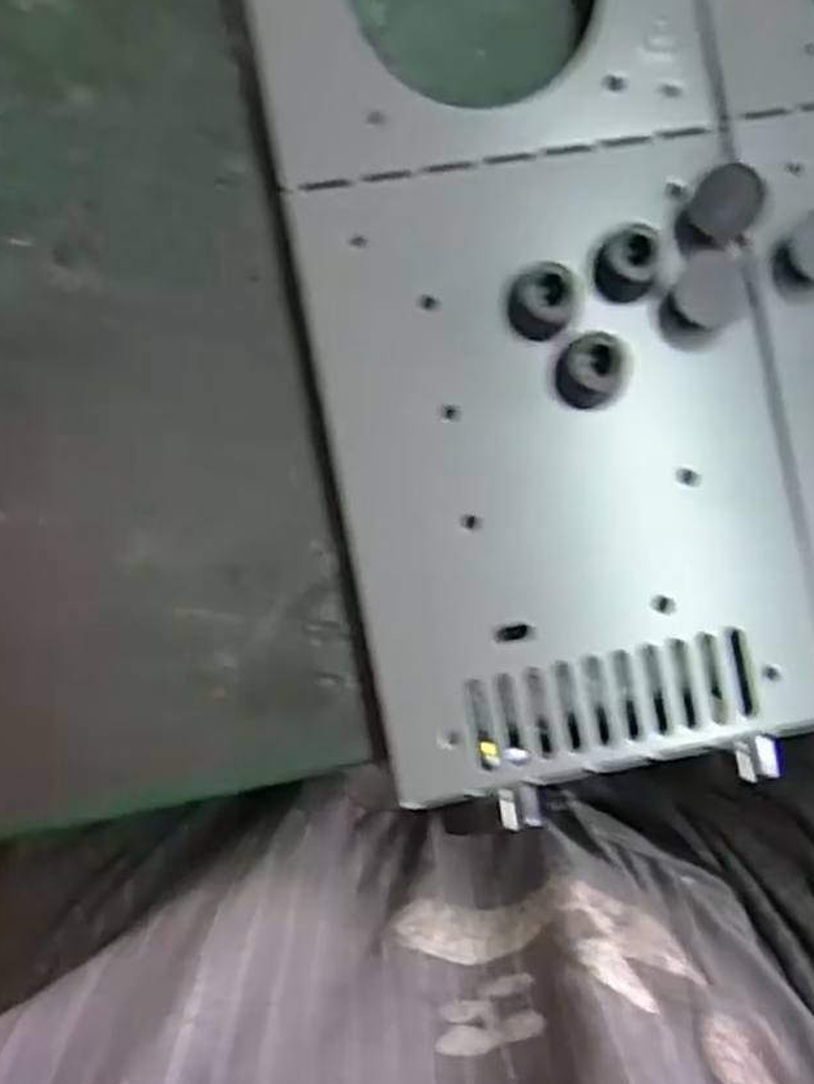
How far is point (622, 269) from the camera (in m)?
0.312
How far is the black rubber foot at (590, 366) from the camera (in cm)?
31.6
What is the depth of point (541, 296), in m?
0.309
